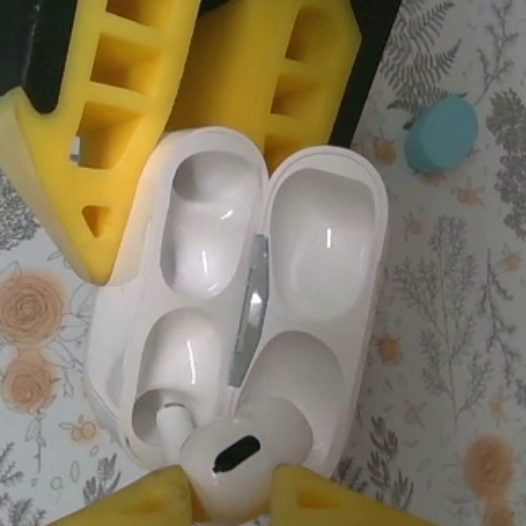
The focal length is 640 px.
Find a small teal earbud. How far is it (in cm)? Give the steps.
Pixel: (440, 137)
Endpoints: (412, 166), (471, 108)
Span in pixels = √((471 - 412)² + (166 - 108)²) = 83 px
True span ≈ 6.1 cm
Distance from the camera = focal length × true span / span in pixels = 640 × 6.1 / 83 = 47.0 cm
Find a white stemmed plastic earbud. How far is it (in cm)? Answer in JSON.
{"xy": [232, 456], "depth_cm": 8.7}
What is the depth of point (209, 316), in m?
0.109
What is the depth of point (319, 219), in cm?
10.7
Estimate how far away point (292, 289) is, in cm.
10.7
